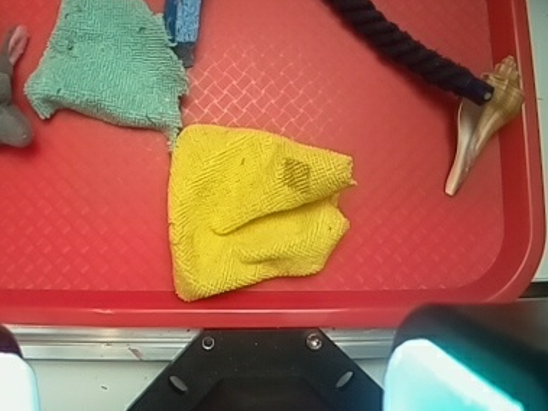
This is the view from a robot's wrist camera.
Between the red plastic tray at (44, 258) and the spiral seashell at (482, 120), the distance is 276 millimeters.
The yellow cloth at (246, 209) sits 271 millimeters from the camera.
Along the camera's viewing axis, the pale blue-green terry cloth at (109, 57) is 274 millimeters out.
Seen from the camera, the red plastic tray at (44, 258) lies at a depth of 275 millimeters.
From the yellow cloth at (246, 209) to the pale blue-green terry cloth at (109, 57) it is 124 millimeters.
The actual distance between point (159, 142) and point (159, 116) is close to 19 millimeters.
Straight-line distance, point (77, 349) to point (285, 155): 172 millimeters.
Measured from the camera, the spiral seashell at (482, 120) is 297 millimeters away.
